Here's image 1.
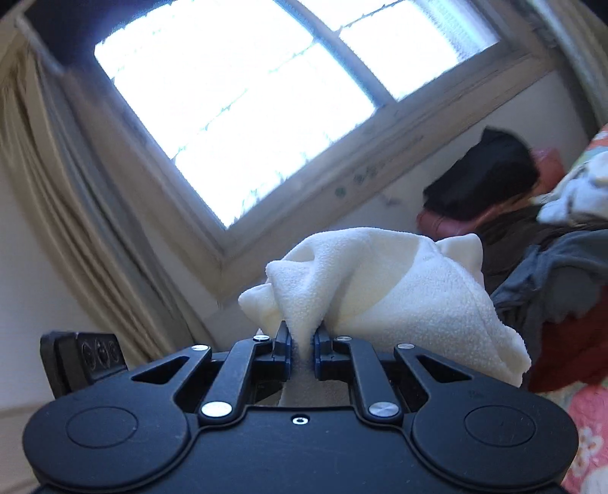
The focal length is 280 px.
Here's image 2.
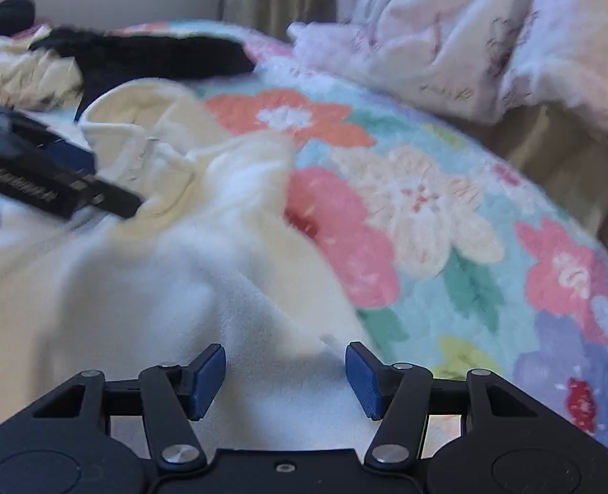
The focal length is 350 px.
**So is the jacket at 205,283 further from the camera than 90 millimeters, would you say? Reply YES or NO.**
YES

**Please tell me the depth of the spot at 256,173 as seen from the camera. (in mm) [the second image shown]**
207 millimeters from the camera.

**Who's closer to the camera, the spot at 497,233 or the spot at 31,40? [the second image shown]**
Closer: the spot at 497,233

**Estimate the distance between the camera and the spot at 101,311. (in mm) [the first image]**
Roughly 829 millimeters from the viewpoint.

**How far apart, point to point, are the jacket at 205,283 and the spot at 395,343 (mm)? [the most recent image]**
I'd say 115 millimeters.

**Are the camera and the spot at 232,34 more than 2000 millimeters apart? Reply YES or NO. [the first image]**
NO

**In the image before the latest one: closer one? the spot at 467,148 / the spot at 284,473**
The spot at 284,473, it seems.

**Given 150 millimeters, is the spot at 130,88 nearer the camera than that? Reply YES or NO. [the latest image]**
NO

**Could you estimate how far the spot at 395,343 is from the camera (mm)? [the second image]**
201 millimeters from the camera.

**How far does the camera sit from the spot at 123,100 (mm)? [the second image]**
The spot at 123,100 sits about 240 millimeters away.

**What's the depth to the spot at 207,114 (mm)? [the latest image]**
Around 274 millimeters.

